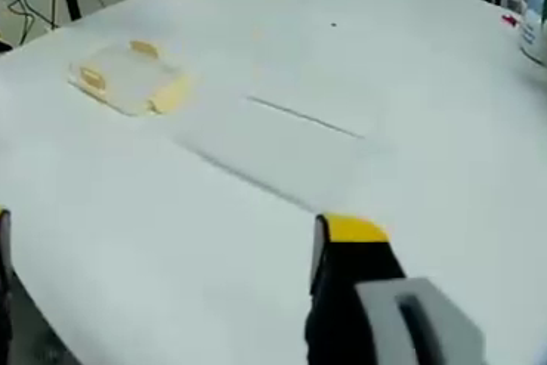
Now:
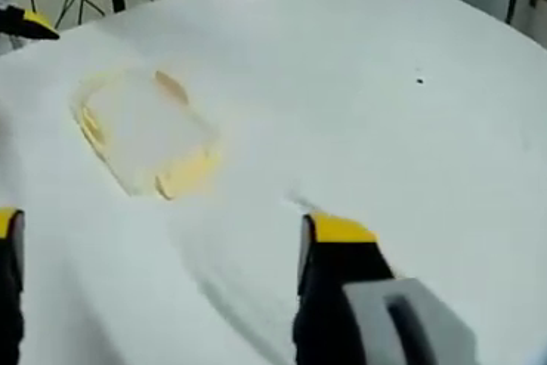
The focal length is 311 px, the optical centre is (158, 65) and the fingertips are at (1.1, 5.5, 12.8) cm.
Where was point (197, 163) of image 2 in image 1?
[174, 90]
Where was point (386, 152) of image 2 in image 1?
[319, 67]
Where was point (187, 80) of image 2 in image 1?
[157, 42]
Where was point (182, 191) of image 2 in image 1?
[170, 107]
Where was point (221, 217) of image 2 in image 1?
[201, 116]
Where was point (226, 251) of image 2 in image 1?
[212, 134]
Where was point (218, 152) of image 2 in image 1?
[187, 82]
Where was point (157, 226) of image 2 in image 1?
[157, 129]
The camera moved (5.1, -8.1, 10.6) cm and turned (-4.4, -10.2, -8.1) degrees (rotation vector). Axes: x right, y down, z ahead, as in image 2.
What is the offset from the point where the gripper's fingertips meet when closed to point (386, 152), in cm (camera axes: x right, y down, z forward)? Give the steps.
In image 1: (319, 67)
Lens distortion: too large to triangulate
Depth ≈ 24.1 cm
Right of the camera ≈ 22.9 cm
Down from the camera ≈ 8.8 cm
Offset = (right, down, depth) - fingertips = (22.9, 8.8, 24.1) - (1.1, 5.5, 12.8) = (21.8, 3.3, 11.3) cm
Would the fingertips close on that exact spot? no
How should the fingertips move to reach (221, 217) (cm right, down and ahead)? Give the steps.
In image 1: (201, 116)
Lens distortion: too large to triangulate
Depth ≈ 22.3 cm
Right of the camera ≈ 5.0 cm
Down from the camera ≈ 12.2 cm
Offset = (right, down, depth) - fingertips = (5.0, 12.2, 22.3) - (1.1, 5.5, 12.8) = (3.9, 6.7, 9.5) cm
Would the fingertips close on that exact spot? no
